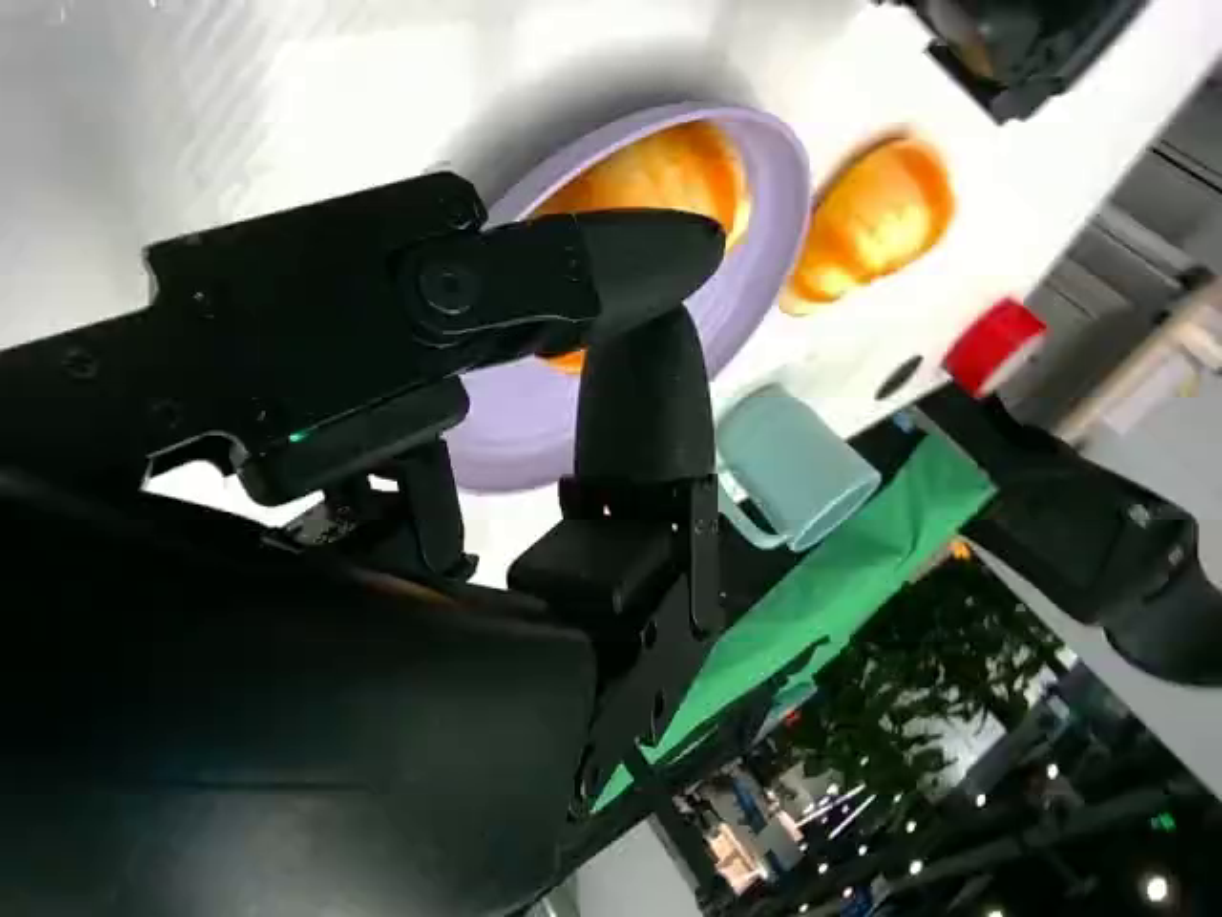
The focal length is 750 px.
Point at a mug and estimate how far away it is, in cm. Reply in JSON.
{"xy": [800, 465], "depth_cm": 49.2}
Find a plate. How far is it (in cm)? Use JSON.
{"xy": [764, 213], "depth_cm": 32.9}
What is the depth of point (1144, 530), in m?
1.274
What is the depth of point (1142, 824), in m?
4.695
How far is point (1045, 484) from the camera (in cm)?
131.2
